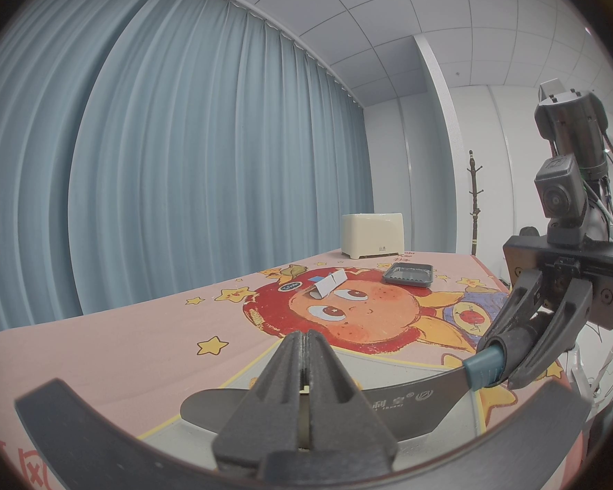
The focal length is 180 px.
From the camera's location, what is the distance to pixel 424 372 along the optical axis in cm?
12.2

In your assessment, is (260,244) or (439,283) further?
(260,244)

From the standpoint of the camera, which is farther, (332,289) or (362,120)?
(362,120)

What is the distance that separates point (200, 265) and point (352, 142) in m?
2.32

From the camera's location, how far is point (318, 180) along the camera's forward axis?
1.57 metres

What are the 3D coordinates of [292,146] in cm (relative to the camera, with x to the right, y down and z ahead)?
(-10.6, -76.9, 129.0)

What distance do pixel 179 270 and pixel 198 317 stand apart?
655mm

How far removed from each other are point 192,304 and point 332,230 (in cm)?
160.6

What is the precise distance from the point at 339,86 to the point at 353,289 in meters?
2.81

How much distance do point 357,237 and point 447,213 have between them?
7.875ft

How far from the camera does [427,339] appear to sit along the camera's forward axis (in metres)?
0.17

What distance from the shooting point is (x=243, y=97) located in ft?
2.97

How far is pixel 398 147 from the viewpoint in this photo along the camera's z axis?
2.41 m

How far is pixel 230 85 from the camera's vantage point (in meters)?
0.83

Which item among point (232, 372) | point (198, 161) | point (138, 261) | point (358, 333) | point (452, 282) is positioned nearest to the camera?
point (232, 372)

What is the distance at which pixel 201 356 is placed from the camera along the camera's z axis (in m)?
0.15

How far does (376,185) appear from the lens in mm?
2704

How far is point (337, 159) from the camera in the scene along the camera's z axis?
6.057ft

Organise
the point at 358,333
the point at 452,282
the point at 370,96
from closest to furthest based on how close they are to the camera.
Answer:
1. the point at 358,333
2. the point at 452,282
3. the point at 370,96

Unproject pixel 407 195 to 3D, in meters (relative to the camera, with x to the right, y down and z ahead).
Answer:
(1.521, -0.740, 2.461)

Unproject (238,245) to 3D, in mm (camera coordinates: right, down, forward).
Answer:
(-380, 1, 971)

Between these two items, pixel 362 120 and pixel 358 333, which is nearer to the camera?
pixel 358 333

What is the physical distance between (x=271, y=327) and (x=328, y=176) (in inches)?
66.65
